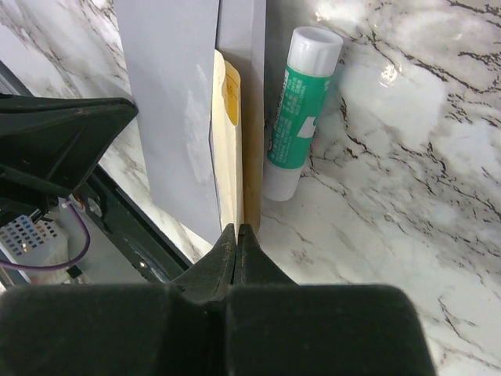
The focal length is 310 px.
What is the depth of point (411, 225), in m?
0.144
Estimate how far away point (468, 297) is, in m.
0.144
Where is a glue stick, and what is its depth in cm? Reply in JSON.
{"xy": [315, 47], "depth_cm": 11.0}
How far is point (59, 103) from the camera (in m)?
0.212
